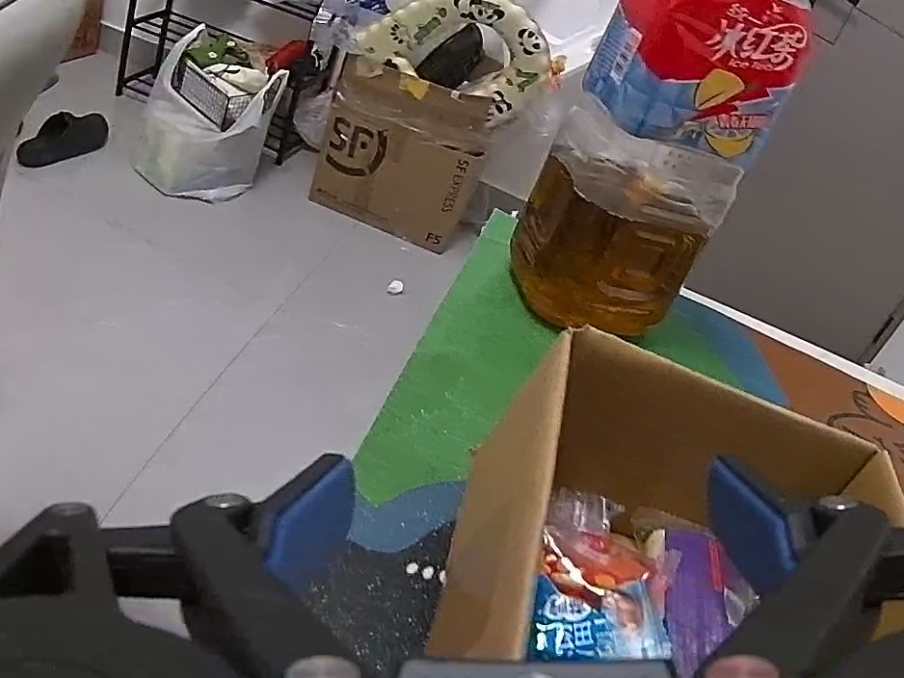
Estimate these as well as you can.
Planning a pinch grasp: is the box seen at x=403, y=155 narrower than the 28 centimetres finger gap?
No
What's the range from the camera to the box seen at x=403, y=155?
Around 167 centimetres
